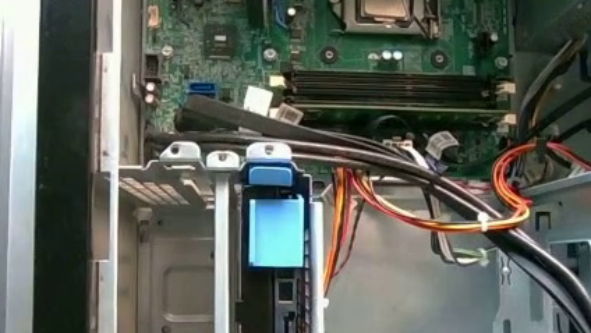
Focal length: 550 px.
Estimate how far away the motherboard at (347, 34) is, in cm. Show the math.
Real span ≈ 24.3 cm
Edges: (145, 34), (509, 34)
Span in pixels = 509 − 145 = 364 px
Distance = focal length × real span ÷ span in pixels = 550 × 24.3 ÷ 364 = 36.7 cm
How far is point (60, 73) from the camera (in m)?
0.19
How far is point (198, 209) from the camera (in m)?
0.36
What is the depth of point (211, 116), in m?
0.29
